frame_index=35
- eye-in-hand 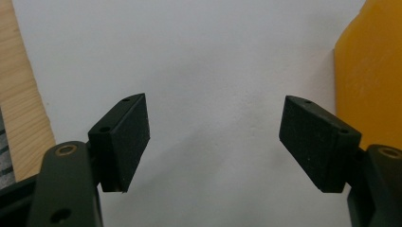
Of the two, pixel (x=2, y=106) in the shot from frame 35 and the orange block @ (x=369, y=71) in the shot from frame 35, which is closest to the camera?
the orange block @ (x=369, y=71) in the shot from frame 35
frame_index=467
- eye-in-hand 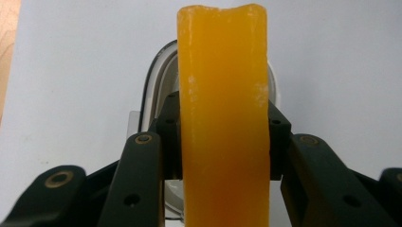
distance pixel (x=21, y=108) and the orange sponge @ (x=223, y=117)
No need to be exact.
23 centimetres
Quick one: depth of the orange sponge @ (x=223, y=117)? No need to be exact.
7 centimetres
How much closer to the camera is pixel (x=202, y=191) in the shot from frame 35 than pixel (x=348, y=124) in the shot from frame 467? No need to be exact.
5 centimetres
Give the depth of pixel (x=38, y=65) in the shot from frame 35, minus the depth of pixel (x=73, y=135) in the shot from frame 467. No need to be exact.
-3 centimetres
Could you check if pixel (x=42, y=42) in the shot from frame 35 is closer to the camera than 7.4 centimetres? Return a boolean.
false
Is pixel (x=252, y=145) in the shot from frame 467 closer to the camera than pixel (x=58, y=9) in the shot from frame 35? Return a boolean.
true
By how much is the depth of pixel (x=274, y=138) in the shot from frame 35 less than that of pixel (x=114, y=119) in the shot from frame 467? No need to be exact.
6 centimetres
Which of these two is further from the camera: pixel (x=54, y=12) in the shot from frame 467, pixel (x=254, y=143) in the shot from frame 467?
pixel (x=54, y=12) in the shot from frame 467
